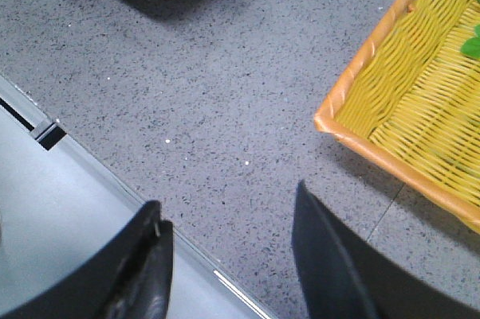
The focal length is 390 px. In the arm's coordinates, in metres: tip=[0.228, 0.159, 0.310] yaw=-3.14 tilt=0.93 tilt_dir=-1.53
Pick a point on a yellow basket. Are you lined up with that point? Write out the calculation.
Yellow basket: pixel (403, 104)
Going straight down, the gripper lands at: (246, 313)
Offset right in the image ~ 0.140 m
Offset up in the image ~ 0.156 m
Image right, in the arm's axes = (cos(yaw), sin(yaw)) = (cos(-3.14), sin(-3.14)) = (-1.000, -0.002)
Image up, in the arm's axes = (-sin(yaw), cos(yaw)) = (0.002, -1.000)
Move = offset right * image right + offset up * image up = 0.140 * (-1.000, -0.002) + 0.156 * (0.002, -1.000) = (-0.140, -0.156) m
Target = tip + move = (0.228, 0.159) + (-0.140, -0.156) = (0.088, 0.003) m
Length of the move = sqrt((-0.140)**2 + (-0.156)**2) = 0.210 m
Lined up (within 0.02 m)? 0.210 >= 0.02, so no
